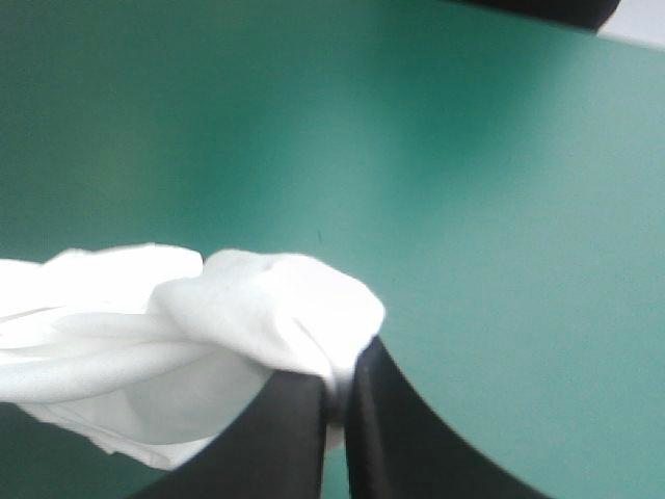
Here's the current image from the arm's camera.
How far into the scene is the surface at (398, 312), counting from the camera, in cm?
42.4

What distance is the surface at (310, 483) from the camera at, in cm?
6.2

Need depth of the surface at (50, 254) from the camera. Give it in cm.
43.6

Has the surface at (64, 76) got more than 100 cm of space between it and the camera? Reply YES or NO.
NO

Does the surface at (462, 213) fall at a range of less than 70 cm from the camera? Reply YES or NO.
YES

